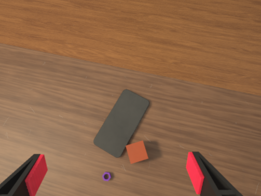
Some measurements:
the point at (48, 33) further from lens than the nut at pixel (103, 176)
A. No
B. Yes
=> B.
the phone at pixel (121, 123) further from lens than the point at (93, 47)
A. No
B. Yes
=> A.
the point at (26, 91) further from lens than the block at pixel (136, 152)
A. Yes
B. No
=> A.
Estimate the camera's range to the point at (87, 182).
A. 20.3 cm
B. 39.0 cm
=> B.
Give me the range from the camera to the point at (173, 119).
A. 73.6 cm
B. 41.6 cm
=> B.
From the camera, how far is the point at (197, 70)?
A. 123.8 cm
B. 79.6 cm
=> A.
